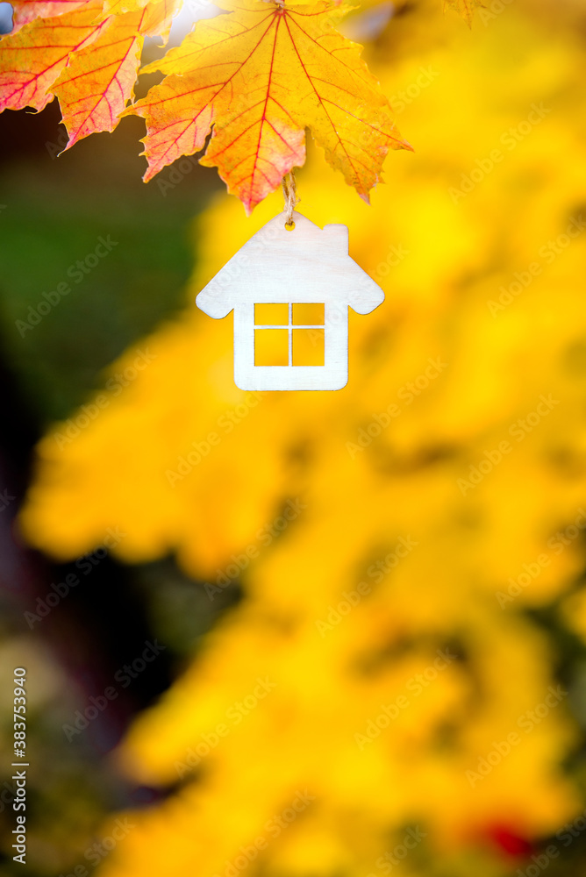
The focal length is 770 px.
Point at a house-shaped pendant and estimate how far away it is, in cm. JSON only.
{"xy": [290, 306], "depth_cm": 28.7}
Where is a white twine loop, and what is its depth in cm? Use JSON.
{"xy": [289, 199], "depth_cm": 26.1}
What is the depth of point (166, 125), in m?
0.249
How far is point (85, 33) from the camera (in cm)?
24.8
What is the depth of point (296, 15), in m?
0.243
